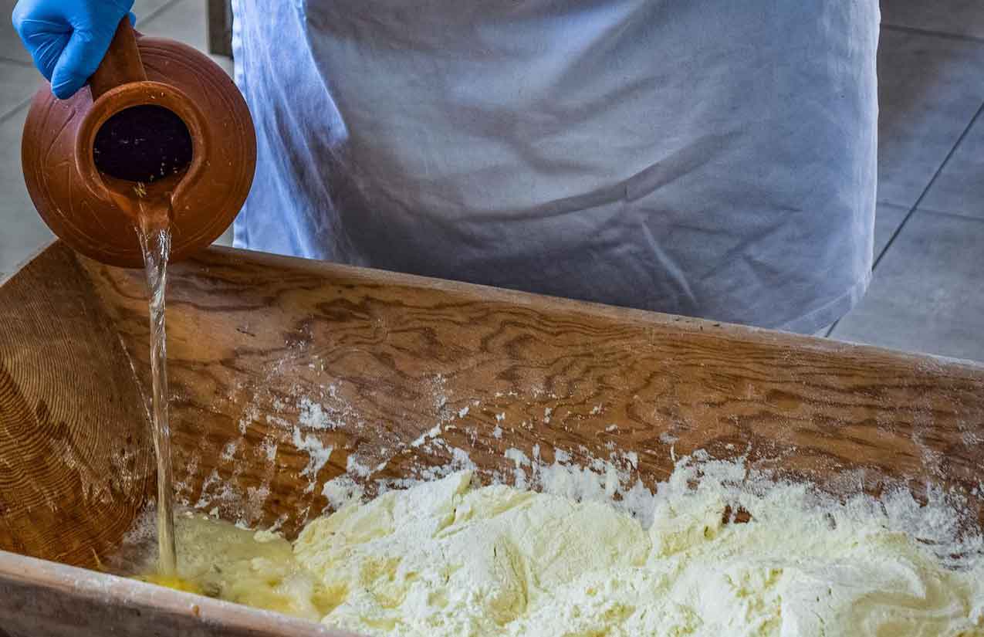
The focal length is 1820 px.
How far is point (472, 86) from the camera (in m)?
1.382
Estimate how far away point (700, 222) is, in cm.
140.5
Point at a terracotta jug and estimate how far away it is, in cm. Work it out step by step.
Pixel: (134, 140)
Edges: (35, 204), (242, 97)
Apparent size = √((242 - 35)² + (204 - 97)²) = 233 px
True size ≈ 17.1 cm
Depth = focal length · true size / apparent size = 1820 · 17.1 / 233 = 133.6 cm
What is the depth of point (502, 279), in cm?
147.3
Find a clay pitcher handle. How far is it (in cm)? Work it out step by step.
Pixel: (118, 62)
Edges: (95, 100), (132, 25)
Apparent size = √((132 - 95)² + (100 - 25)²) = 84 px
True size ≈ 6.0 cm
Depth = focal length · true size / apparent size = 1820 · 6.0 / 84 = 130.0 cm
